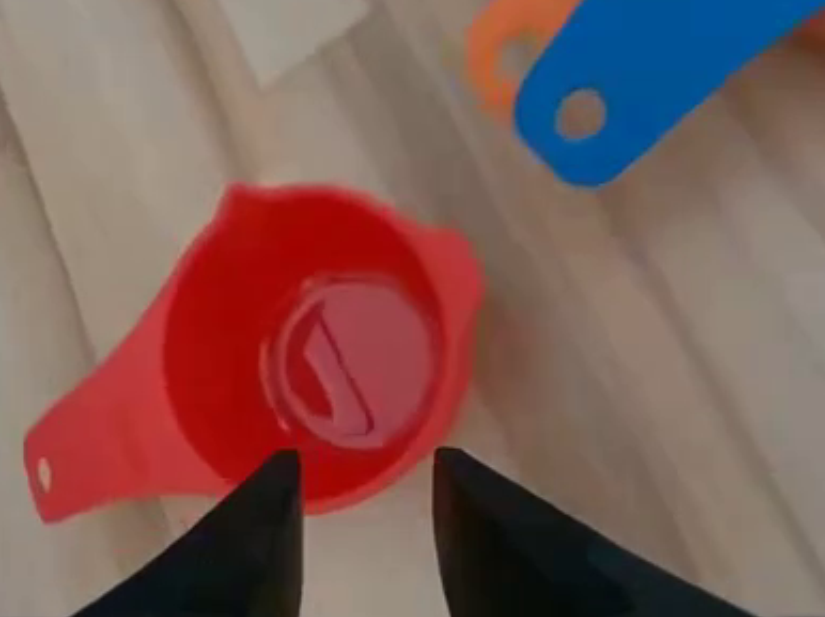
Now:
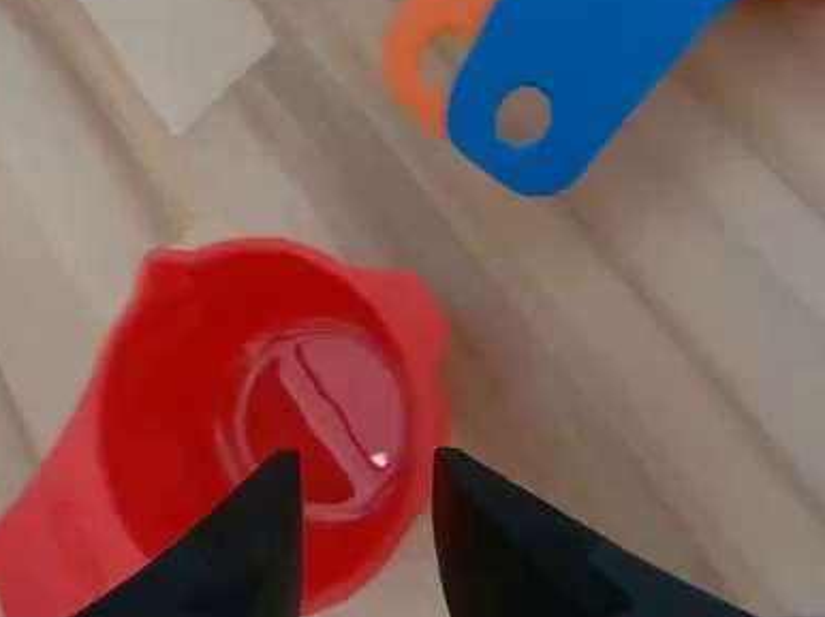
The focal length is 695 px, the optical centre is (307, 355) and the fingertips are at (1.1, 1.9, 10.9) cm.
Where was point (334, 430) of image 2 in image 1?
[363, 371]
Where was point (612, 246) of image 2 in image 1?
[638, 242]
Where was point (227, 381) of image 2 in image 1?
[279, 311]
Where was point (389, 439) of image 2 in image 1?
[415, 389]
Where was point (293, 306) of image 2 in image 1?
[351, 253]
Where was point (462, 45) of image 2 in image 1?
[538, 45]
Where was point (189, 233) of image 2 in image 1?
[263, 176]
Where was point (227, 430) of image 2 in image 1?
[271, 355]
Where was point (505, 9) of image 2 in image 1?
[582, 19]
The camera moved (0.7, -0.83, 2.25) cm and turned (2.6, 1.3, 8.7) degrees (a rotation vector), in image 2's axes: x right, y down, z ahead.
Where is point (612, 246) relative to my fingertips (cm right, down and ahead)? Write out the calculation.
In image 1: (638, 242)
Lens distortion: small
Corrected for the turn = (638, 242) rotated by (-2.6, -1.3, -8.7) degrees = (598, 228)
Disparity in y = 228 - 246 = -18 px
Pixels from centre = 228 - 355 = -127 px
Depth = (focal length * move down - pixels from centre * move ahead) / disparity = (695 * (-0.83) - (-127) * 2.25) / (-18) = (-576.85 - (-285.75)) / (-18) = -291.1 / (-18) = 16.2 cm
Right of the camera = (x - centre x) * depth / focal length = (612 - 307) * 16.2 / 695 = 7.1 cm
Down from the camera = (y - centre y) * depth / focal length = (246 - 355) * 16.2 / 695 = -2.5 cm
From the fingertips = (right, down, depth) - fingertips = (7.1, -2.5, 16.2) - (1.1, 1.9, 10.9) = (6.0, -4.4, 5.3) cm
Between the fingers? no
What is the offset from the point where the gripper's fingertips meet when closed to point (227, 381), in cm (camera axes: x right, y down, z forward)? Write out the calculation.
In image 1: (279, 311)
Lens distortion: small
Corrected for the turn = (279, 311) rotated by (-2.6, -1.3, -8.7) degrees = (259, 348)
Disparity in y = 348 - 381 = -33 px
Pixels from centre = 348 - 355 = -7 px
Depth = (focal length * move down - pixels from centre * move ahead) / disparity = (695 * (-0.83) - (-7) * 2.25) / (-33) = (-576.85 - (-15.75)) / (-33) = -561.1 / (-33) = 17.0 cm
Right of the camera = (x - centre x) * depth / focal length = (227 - 307) * 17.0 / 695 = -2.0 cm
Down from the camera = (y - centre y) * depth / focal length = (381 - 355) * 17.0 / 695 = 0.6 cm
From the fingertips = (right, down, depth) - fingertips = (-2.0, 0.6, 17.0) - (1.1, 1.9, 10.9) = (-3.1, -1.3, 6.1) cm
Between the fingers? no
